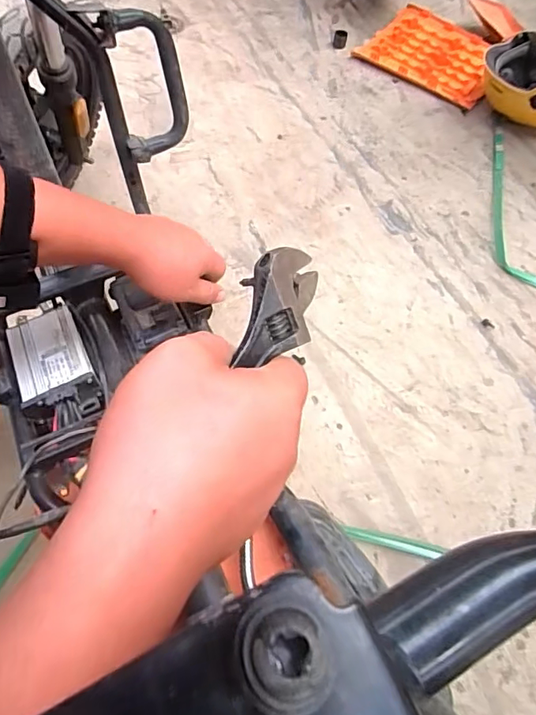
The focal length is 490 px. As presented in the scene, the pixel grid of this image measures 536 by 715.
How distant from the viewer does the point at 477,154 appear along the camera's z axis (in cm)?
105.7

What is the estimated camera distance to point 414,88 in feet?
3.706

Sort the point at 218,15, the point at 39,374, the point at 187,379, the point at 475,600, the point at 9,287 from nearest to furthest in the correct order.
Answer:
the point at 475,600 < the point at 187,379 < the point at 9,287 < the point at 39,374 < the point at 218,15

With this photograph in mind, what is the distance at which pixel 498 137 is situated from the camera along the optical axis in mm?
1072

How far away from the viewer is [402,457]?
770 millimetres

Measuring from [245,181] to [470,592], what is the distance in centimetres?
95.9

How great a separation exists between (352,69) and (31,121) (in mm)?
969

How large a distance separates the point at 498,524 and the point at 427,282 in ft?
1.366

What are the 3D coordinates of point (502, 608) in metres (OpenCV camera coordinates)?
(0.049, 0.052, 0.111)

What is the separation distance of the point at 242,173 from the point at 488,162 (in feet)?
1.807

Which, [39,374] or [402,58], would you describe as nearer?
[39,374]

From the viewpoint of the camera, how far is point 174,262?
0.441 metres

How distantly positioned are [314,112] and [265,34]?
33.1 centimetres

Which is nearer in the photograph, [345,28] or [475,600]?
[475,600]

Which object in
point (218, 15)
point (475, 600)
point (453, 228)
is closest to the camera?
point (475, 600)

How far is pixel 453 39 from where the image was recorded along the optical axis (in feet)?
3.931

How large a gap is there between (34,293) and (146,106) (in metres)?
0.845

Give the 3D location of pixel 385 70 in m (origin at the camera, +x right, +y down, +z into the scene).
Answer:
(0.296, -0.723, 1.149)

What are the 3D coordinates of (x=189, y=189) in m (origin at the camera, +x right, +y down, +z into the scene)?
(-0.158, -0.342, 0.950)

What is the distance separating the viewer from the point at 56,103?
23.87 inches

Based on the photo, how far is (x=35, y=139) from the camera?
0.464 m

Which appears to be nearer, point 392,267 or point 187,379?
point 187,379

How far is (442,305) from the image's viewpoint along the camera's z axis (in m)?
0.895
